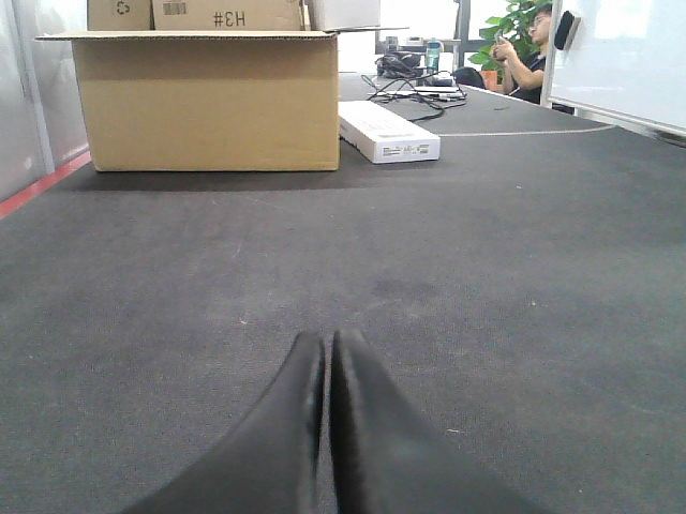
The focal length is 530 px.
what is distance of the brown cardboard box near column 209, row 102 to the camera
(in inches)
around 36.4in
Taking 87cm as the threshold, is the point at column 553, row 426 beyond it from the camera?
no
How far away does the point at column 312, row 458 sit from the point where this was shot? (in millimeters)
around 73mm
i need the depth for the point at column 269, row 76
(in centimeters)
around 90.8cm
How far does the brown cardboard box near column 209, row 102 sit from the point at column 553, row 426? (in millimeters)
around 760mm
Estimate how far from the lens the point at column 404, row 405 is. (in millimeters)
around 84mm
